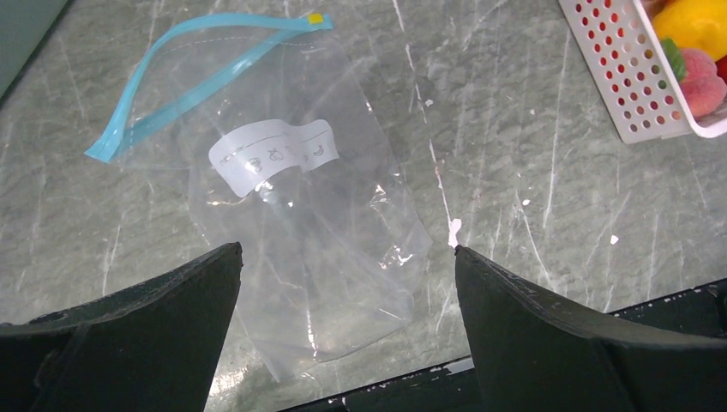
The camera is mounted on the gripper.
[request] My fingers vs the bag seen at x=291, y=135: how far apart, left to right? Answer in a sentence.
[reply] I'd say 1.9 inches left.
[request] Along the approach direction, how far must the gripper still advance to reach the bag? Tell me briefly.
[reply] Approx. 5.3 inches.
